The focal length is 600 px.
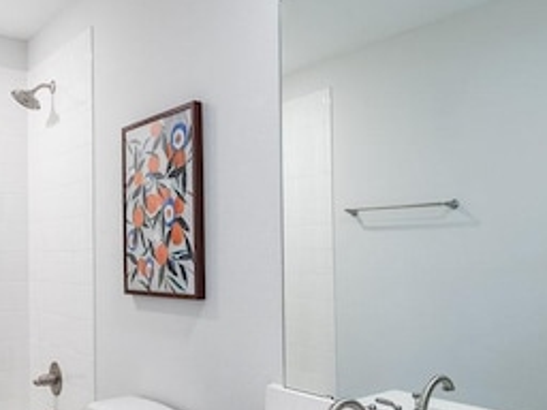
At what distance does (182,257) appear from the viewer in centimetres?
193

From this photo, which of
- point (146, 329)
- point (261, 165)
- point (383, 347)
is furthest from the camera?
point (146, 329)

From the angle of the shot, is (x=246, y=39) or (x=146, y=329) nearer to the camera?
(x=246, y=39)

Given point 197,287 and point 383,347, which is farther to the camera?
point 197,287

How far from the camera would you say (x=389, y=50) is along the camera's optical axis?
1.49 m

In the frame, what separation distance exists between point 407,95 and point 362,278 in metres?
0.46

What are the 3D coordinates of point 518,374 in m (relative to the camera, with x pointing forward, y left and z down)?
(1.21, -0.49, 0.34)

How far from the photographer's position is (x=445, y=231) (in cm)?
135

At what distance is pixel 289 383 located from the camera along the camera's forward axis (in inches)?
62.9

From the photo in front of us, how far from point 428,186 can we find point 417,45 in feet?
1.09

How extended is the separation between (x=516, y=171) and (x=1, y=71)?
275cm

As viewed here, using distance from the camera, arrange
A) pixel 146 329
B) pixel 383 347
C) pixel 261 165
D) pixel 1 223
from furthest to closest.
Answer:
pixel 1 223 > pixel 146 329 > pixel 261 165 > pixel 383 347

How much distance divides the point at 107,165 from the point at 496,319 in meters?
1.67

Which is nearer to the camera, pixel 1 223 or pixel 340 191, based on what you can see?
pixel 340 191

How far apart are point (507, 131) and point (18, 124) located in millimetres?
2636

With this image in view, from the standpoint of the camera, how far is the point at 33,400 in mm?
2987

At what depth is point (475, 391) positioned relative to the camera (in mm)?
1262

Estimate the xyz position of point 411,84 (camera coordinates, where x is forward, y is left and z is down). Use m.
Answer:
(1.45, -0.32, -0.28)

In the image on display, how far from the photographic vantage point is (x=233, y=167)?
181 centimetres

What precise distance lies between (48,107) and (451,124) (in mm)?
2207

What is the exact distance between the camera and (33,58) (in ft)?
10.3

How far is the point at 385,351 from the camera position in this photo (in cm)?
145

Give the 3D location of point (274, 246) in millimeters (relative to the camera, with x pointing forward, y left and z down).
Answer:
(1660, 1, 120)
